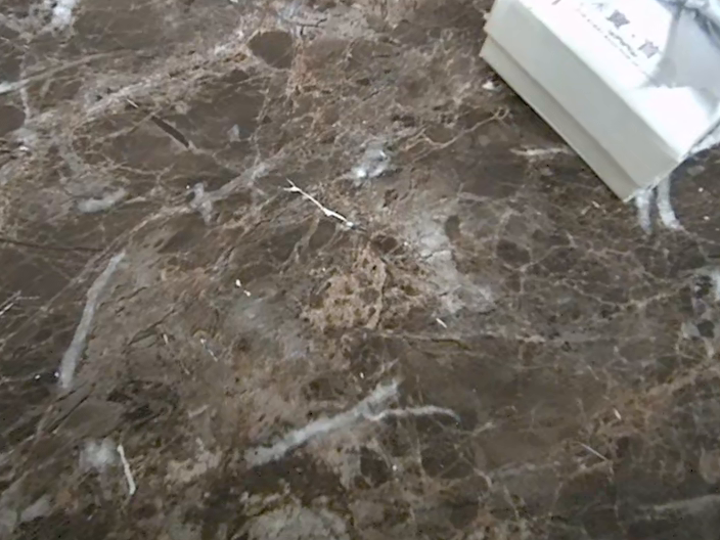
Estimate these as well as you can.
Input: Could you estimate how far the surface at column 435, row 163 is from the camera? Tell me briefly.
Output: Somewhere near 24 cm.
Input: what is distance of the surface at column 29, row 265 to the camera
Tell me briefly.
Output: 20 cm from the camera.
Input: Do you think the surface at column 117, row 331 or the surface at column 705, row 160 is closer to the camera? Tell me briefly.
Output: That would be the surface at column 117, row 331.
Input: 10 cm — is the surface at column 441, row 386 closer than that to the camera?
Output: no
Input: Please report the distance between the lens and the surface at column 690, row 281. Tell me briefly.
Output: About 23 cm.
Input: the camera and the surface at column 253, row 470 more than 11 cm apart?
Output: yes
